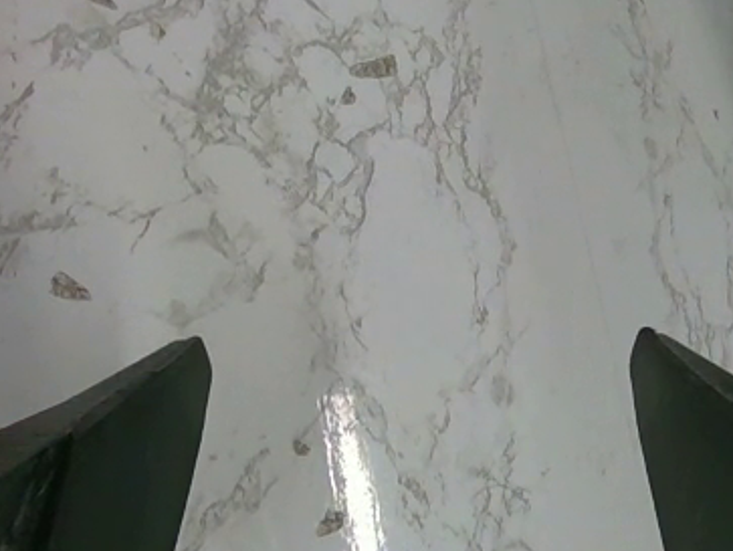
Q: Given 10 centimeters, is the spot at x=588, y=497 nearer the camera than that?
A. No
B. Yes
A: A
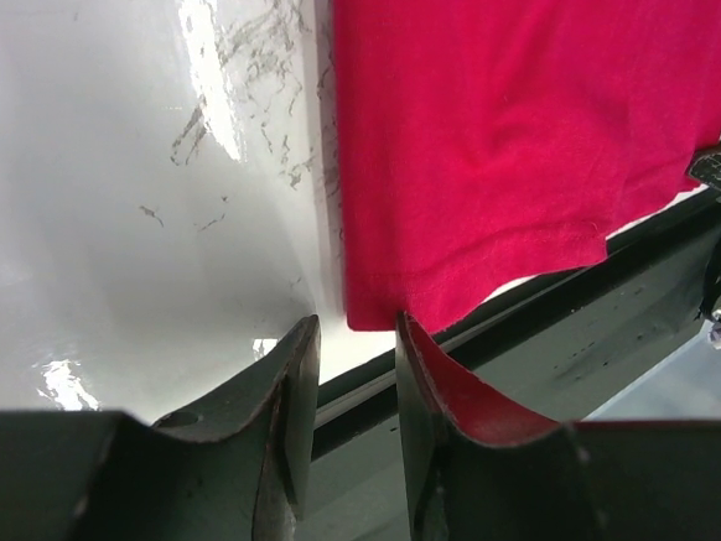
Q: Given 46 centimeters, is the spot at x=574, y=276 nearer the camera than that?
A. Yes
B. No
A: A
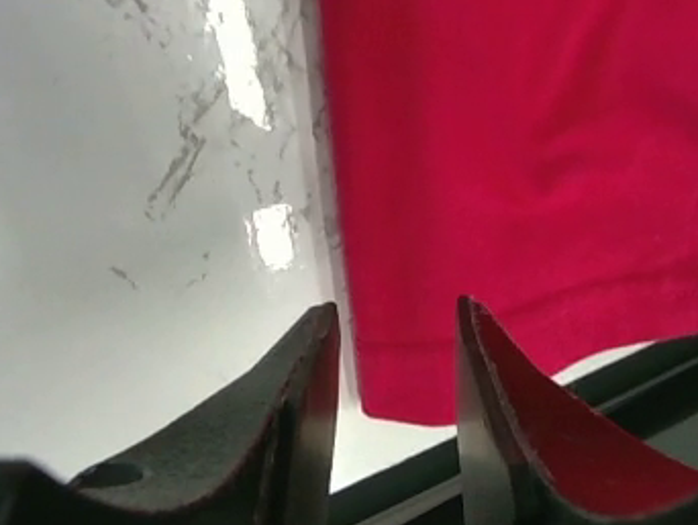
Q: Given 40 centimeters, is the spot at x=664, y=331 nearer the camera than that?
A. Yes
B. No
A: A
